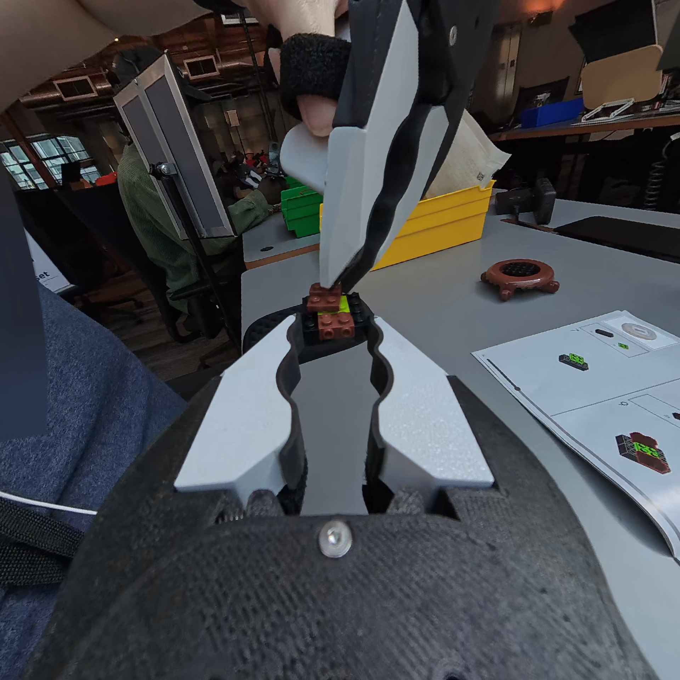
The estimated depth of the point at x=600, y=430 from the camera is 21.3 cm.
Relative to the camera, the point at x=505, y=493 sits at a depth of 6.1 cm.
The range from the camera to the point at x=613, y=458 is 19.3 cm.
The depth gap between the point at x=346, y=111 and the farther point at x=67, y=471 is 5.4 cm.
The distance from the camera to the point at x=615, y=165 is 161.0 cm.
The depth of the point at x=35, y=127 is 479.0 cm.
